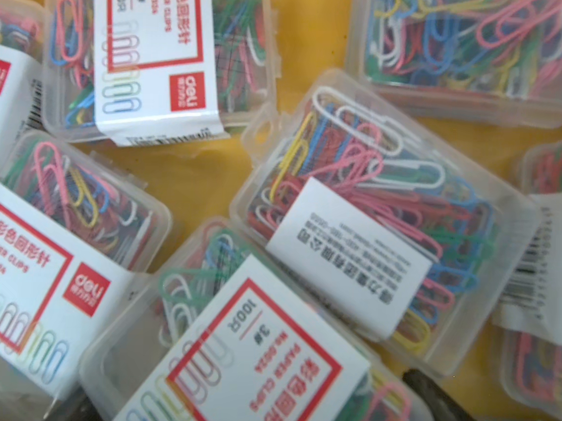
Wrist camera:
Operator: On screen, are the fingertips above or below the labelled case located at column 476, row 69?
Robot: below
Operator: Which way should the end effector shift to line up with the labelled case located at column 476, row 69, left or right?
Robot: right
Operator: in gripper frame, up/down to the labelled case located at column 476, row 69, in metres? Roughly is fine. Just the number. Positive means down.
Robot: -0.08
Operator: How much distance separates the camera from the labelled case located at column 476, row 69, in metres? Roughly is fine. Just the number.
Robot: 0.09
